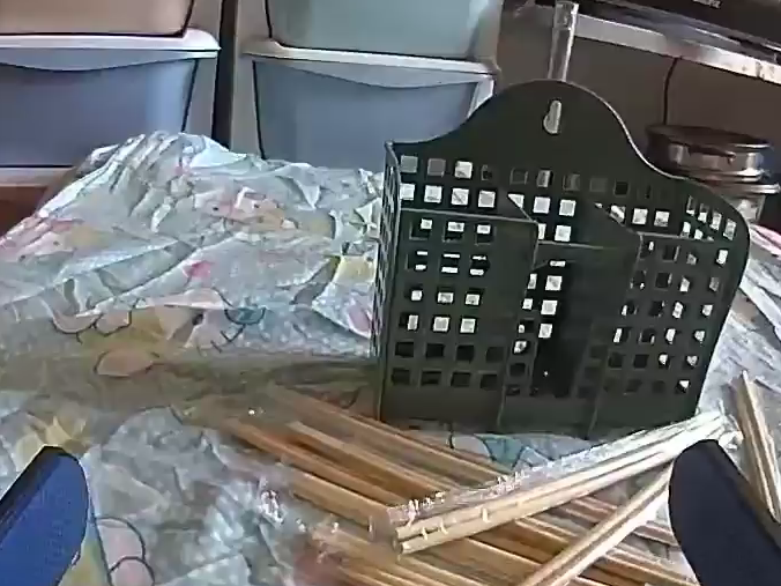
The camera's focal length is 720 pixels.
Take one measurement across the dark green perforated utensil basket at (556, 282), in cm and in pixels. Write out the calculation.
Real size ≈ 17.6 cm
Edge pixels: (551, 431), (575, 85)
Apparent size = √((575 − 551)² + (431 − 85)²) = 347 px
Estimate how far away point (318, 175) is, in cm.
73.5
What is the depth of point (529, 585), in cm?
22.0
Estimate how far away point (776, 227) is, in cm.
138.7
